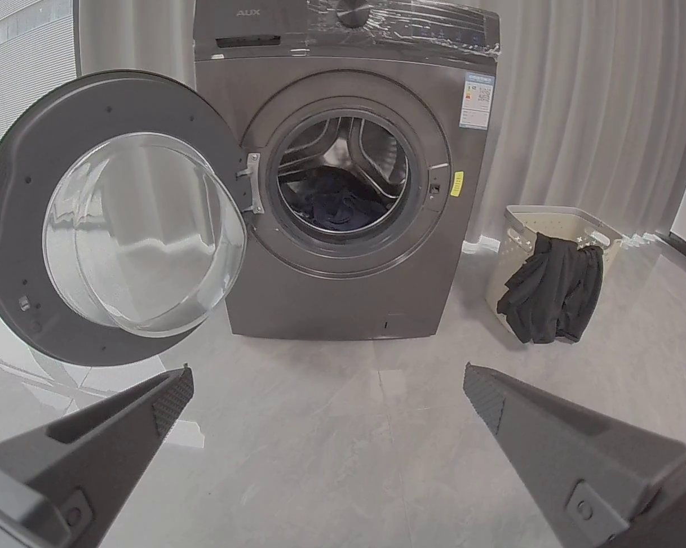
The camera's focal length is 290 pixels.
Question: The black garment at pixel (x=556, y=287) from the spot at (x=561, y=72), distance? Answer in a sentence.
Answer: I get 98.1 cm.

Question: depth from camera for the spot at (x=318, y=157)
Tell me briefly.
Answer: Around 81.2 cm.

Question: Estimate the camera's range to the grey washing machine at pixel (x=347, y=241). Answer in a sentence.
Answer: The grey washing machine at pixel (x=347, y=241) sits about 67.8 cm away.

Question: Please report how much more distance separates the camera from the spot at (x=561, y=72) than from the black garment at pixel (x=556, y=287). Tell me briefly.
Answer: Looks like 22.0 cm.

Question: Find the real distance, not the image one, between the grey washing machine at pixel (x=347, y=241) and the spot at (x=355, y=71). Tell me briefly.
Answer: Estimated: 36.8 cm.

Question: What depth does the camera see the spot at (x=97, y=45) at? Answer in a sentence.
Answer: That's 64.2 cm.

